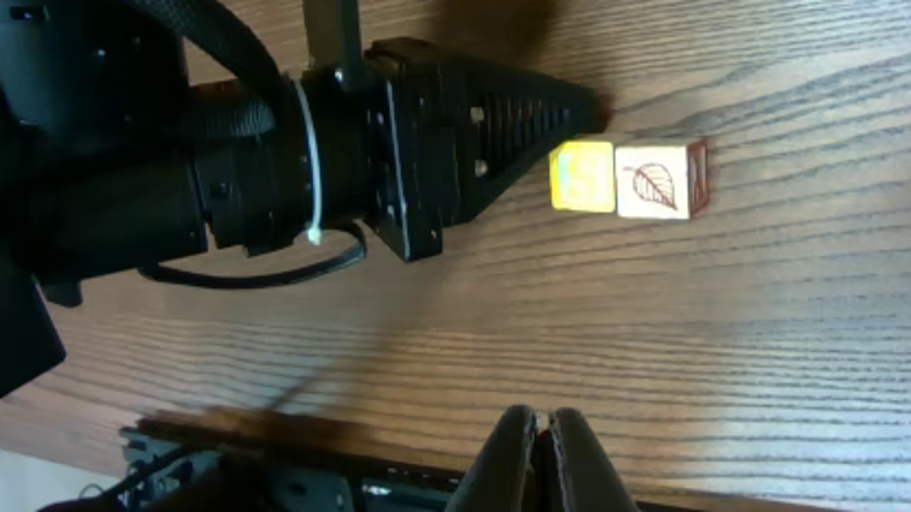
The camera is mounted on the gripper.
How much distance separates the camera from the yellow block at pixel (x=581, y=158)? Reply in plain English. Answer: The image puts the yellow block at pixel (x=581, y=158) at a depth of 30.2 cm.
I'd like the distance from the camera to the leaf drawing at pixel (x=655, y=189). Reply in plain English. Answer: Seen from the camera, the leaf drawing at pixel (x=655, y=189) lies at a depth of 28.9 cm.
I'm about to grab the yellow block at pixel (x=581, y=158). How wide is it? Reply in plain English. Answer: The true width of the yellow block at pixel (x=581, y=158) is 2.9 cm.
